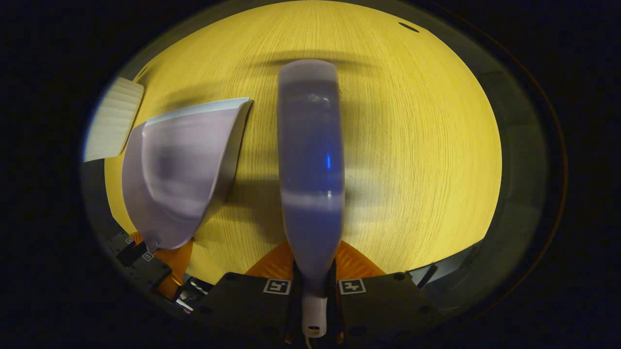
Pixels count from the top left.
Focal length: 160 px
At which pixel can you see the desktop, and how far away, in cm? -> (x=417, y=145), 11.3 centimeters
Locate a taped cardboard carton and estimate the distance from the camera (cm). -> I don't see a taped cardboard carton.
